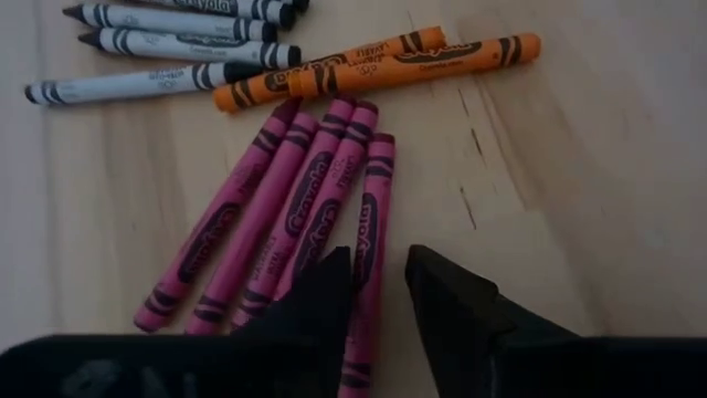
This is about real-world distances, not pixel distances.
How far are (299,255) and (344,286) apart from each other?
0.03 m

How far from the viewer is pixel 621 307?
0.10 m

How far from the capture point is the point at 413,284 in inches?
4.08

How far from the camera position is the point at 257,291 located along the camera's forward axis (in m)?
0.11

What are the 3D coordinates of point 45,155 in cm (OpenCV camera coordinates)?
(-11.8, -1.8, 13.4)

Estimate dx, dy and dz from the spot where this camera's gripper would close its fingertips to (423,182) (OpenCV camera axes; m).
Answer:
(0.012, -0.025, 0.006)

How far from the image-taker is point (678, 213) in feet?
0.34

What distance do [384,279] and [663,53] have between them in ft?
0.38

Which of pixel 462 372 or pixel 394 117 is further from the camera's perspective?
pixel 394 117

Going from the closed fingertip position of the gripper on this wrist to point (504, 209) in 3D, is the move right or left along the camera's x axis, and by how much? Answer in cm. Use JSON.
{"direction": "right", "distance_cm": 3.6}

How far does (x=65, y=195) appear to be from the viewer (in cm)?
12.9

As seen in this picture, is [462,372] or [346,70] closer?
[462,372]

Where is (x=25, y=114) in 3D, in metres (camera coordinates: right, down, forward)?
(-0.130, -0.035, 0.139)

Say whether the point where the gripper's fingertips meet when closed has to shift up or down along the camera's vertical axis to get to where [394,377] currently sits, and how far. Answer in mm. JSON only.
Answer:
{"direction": "down", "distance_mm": 32}

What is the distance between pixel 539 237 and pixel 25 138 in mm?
188

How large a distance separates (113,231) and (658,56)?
19.2 cm

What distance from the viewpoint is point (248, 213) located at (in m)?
0.11

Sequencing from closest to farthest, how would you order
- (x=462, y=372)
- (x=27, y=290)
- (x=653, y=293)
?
(x=462, y=372) < (x=653, y=293) < (x=27, y=290)

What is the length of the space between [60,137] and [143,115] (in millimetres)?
34

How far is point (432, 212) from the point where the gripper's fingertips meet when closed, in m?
0.02

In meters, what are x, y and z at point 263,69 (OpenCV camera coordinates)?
(-0.033, -0.047, 0.127)

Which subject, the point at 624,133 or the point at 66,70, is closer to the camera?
the point at 624,133

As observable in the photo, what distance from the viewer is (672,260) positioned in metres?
0.10

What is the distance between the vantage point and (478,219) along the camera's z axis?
111 mm

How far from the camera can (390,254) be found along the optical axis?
111 mm

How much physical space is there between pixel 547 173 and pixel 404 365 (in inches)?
2.87

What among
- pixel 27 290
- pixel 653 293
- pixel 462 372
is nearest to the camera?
pixel 462 372
